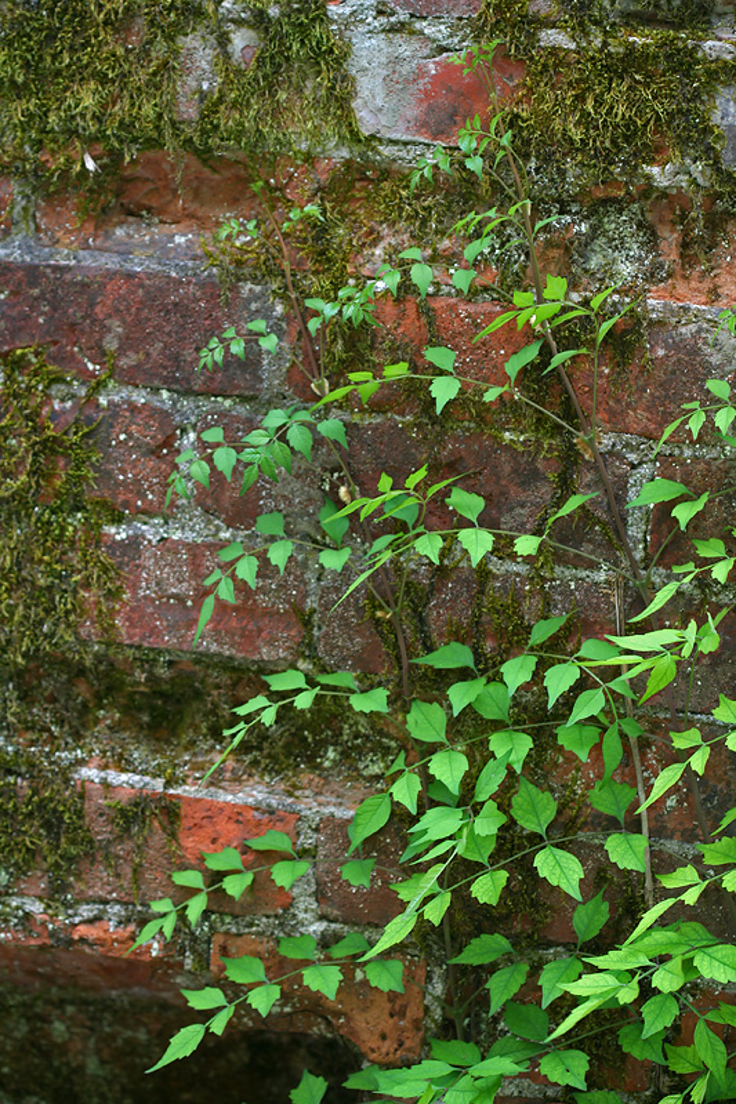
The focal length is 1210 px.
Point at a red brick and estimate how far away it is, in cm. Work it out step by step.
Location: (177, 849)
Endpoints: (97, 843), (282, 857)
Size in pixels = √((282 - 97)² + (857 - 843)²) = 186 px
Actual size ≈ 18.5 cm
Depth = focal length × actual size / size in pixels = 1210 × 18.5 / 186 = 120.3 cm
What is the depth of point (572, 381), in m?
1.192
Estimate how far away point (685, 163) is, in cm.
117.6
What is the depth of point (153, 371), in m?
1.195
